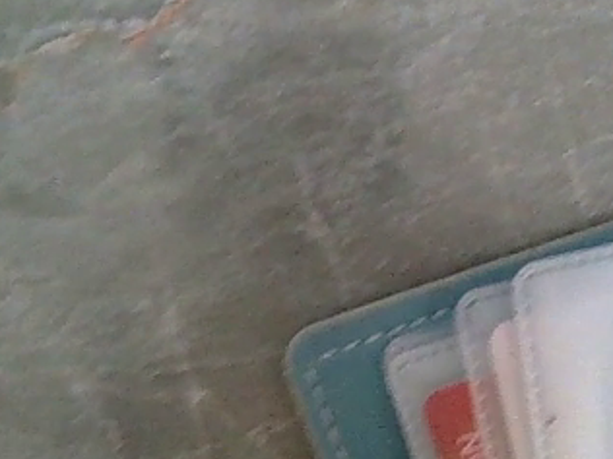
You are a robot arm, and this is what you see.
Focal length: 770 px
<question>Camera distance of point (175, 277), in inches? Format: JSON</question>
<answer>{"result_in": 3.8}</answer>
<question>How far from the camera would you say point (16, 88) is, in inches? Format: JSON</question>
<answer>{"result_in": 3.7}</answer>
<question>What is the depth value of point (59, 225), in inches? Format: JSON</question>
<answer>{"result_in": 3.8}</answer>
